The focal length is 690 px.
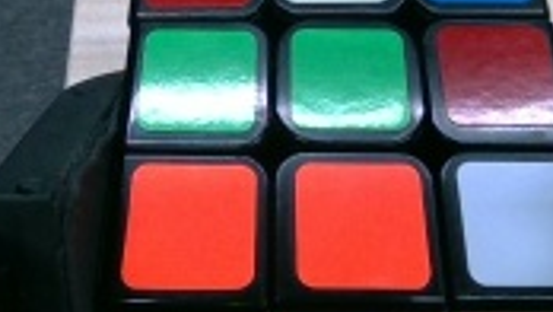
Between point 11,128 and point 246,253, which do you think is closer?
point 246,253

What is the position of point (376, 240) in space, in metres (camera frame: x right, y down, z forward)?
(0.010, 0.008, 0.069)

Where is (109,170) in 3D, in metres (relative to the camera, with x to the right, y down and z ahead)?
(-0.018, 0.001, 0.076)

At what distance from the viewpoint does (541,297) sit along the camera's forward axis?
68mm

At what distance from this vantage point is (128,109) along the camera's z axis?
0.251ft

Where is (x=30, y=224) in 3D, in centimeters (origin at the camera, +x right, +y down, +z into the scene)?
(-2.3, 0.6, 6.4)

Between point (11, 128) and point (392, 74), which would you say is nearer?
point (392, 74)

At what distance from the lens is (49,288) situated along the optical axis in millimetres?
67

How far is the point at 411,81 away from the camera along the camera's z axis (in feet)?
0.250

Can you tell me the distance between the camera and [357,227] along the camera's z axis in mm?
70

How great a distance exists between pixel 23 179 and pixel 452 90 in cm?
4.6

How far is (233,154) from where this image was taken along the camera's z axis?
0.245 feet

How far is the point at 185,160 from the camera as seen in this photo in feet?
0.241

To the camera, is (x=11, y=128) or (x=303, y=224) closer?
(x=303, y=224)

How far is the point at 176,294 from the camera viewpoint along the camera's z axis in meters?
0.068

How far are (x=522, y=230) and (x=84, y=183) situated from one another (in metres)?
0.044

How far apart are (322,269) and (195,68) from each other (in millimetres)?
26

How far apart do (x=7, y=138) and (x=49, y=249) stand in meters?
0.829

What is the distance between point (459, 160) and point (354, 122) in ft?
0.038

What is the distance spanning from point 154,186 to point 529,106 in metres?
0.041

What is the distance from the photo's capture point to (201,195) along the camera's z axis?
2.83 inches
